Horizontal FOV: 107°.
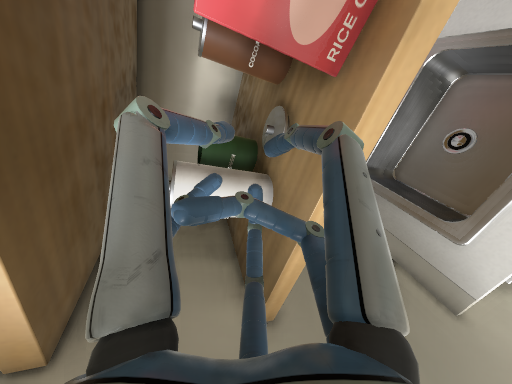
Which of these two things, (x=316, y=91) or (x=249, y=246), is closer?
(x=249, y=246)

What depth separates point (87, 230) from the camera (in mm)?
316

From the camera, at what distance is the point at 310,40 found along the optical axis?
7.67 inches

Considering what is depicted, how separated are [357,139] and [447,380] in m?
0.591

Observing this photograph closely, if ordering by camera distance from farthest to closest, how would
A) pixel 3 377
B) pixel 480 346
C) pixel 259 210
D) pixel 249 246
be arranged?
pixel 480 346, pixel 3 377, pixel 249 246, pixel 259 210

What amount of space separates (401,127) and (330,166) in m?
0.936

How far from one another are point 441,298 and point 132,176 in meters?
0.837

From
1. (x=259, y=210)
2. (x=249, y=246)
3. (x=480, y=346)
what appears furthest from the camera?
(x=480, y=346)

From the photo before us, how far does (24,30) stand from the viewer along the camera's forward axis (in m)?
0.155

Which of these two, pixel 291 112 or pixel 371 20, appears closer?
pixel 371 20

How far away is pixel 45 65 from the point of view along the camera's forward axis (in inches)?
7.17

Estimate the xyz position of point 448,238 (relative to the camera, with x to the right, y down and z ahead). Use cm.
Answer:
(56.7, 13.7, 55.5)

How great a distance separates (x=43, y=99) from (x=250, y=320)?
10.75 inches

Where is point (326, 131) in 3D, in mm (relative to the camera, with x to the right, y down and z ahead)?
(31, -27, 83)

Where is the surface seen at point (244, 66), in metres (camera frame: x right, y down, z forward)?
(-0.020, -0.215, 0.324)

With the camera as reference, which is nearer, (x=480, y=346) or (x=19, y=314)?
(x=19, y=314)

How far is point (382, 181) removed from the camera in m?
0.801

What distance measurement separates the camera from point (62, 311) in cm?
26.3

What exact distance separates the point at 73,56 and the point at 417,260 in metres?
0.933

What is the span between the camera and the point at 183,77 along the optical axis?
1.865 feet

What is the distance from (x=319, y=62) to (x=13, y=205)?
12.77 inches

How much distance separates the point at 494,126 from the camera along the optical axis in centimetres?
61.0

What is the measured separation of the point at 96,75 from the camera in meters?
0.289
